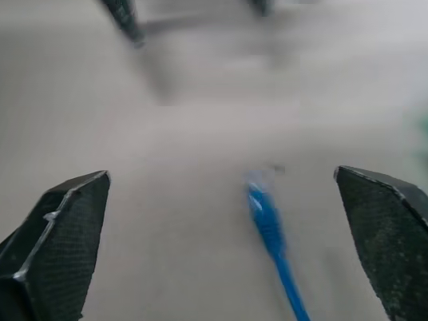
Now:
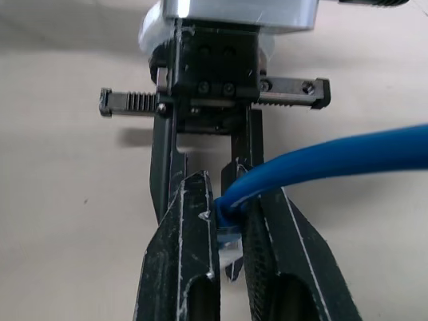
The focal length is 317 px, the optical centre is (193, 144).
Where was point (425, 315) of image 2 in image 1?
[360, 118]
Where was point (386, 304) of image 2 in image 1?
[336, 114]
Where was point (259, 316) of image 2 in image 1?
on the gripper
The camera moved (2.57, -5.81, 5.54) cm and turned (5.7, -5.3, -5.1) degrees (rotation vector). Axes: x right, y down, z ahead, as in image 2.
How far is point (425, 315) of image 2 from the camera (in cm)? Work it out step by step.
Same point in image 1: (360, 118)
Lens distortion: small
With the camera's turn undone = (360, 118) rotated by (-5.7, 5.3, 5.1) degrees = (400, 166)
Parallax in y = 166 - 315 = -149 px
Pixels from centre = 166 - 144 = 22 px
Depth = (focal length × move down - pixels from centre × move ahead) / parallax = (317 × (-5.81) - 22 × 5.54) / (-149) = (-1841.77 - 121.88) / (-149) = -1963.65 / (-149) = 13.2 cm
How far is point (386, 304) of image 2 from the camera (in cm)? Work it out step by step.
Same point in image 1: (336, 114)
Lens distortion: small
With the camera's turn undone = (336, 114) rotated by (-5.7, 5.3, 5.1) degrees = (373, 160)
Parallax in y = 160 - 304 = -144 px
Pixels from centre = 160 - 144 = 16 px
Depth = (focal length × move down - pixels from centre × move ahead) / parallax = (317 × (-5.81) - 16 × 5.54) / (-144) = (-1841.77 - 88.64) / (-144) = -1930.41 / (-144) = 13.4 cm
